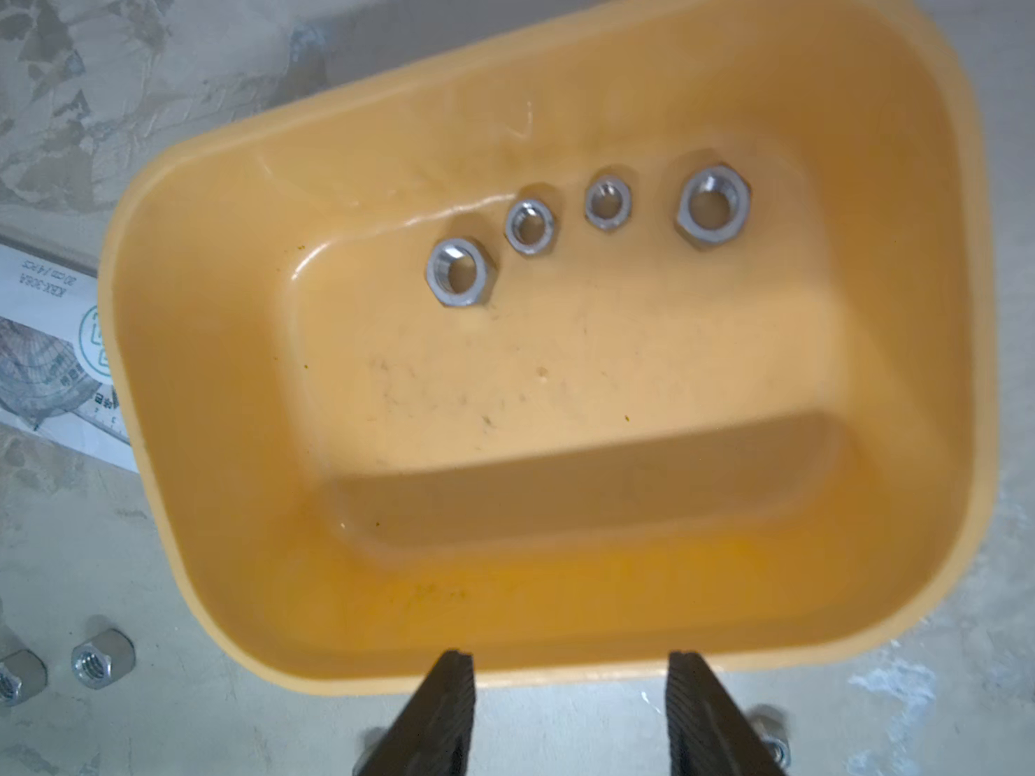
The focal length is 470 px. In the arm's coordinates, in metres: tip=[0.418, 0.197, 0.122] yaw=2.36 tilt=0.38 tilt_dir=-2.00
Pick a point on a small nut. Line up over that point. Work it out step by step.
Small nut: pixel (459, 254)
Going straight down, the gripper lands at: (607, 516)
Offset right in the image ≈ -0.059 m
Offset up in the image ≈ 0.099 m
Image right, in the arm's axes = (cos(yaw), sin(yaw)) = (cos(2.36), sin(2.36)) = (-0.710, 0.704)
Image up, in the arm's axes = (-sin(yaw), cos(yaw)) = (-0.704, -0.710)
Move = offset right * image right + offset up * image up = -0.059 * (-0.710, 0.704) + 0.099 * (-0.704, -0.710) = (-0.028, -0.112) m
Goal = tip + move = (0.418, 0.197) + (-0.028, -0.112) = (0.390, 0.085) m
Distance to move = sqrt((-0.028)^2 + (-0.112)^2) = 0.115 m
Lined up before the move (within 0.02 m)? 0.115 >= 0.02, so no
